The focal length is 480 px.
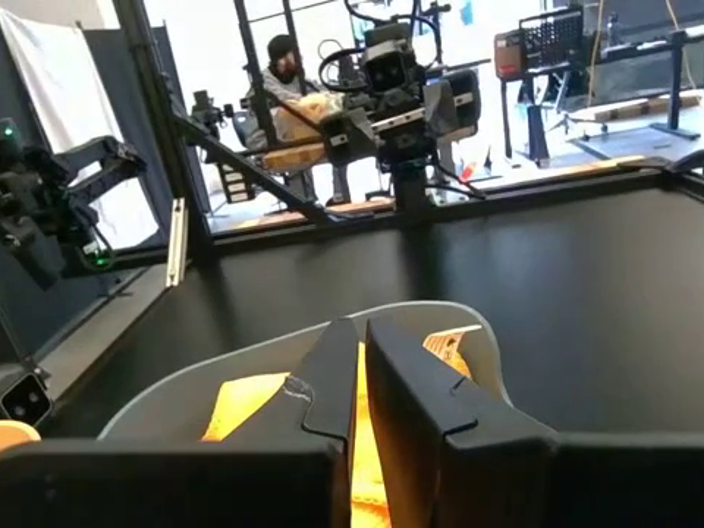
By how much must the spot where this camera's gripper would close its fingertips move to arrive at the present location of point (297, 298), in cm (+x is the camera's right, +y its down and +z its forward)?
(-7.5, 2.5, 48.6)

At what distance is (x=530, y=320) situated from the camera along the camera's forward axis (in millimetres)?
445

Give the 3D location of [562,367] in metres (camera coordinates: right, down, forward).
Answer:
(0.162, 0.080, 0.374)

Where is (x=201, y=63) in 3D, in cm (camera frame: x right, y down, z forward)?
(-104.7, -138.8, 322.3)

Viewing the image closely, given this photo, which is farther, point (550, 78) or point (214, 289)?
point (550, 78)

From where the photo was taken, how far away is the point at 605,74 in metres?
3.592

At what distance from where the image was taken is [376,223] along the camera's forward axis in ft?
2.514

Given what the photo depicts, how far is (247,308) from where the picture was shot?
59.6 centimetres

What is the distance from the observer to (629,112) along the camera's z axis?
3672mm

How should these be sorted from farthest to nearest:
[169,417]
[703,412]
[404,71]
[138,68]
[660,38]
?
[660,38]
[138,68]
[404,71]
[703,412]
[169,417]

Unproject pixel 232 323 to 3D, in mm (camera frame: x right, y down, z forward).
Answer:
(-145, 72, 564)

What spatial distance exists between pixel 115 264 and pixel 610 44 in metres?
3.857

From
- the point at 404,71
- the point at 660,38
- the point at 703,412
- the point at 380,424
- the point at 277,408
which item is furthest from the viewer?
the point at 660,38

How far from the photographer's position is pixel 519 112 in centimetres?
356.3

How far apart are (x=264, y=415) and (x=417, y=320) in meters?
0.188

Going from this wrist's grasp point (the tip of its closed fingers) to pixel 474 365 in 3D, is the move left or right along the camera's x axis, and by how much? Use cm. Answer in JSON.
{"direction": "right", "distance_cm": 5.4}

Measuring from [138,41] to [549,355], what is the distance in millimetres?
671

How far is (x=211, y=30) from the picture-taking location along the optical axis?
316.0cm

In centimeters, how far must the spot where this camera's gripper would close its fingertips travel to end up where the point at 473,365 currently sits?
13.6

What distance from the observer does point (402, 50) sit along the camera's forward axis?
21.44 inches

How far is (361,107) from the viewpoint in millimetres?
555

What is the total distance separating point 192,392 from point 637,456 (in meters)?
0.220

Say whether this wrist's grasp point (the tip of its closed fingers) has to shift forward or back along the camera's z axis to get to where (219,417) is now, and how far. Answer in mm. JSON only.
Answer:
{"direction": "forward", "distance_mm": 98}

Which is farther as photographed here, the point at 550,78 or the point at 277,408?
the point at 550,78

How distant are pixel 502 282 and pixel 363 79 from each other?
0.287m

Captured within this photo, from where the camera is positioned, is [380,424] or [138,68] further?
[138,68]

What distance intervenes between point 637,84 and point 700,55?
45.5 centimetres
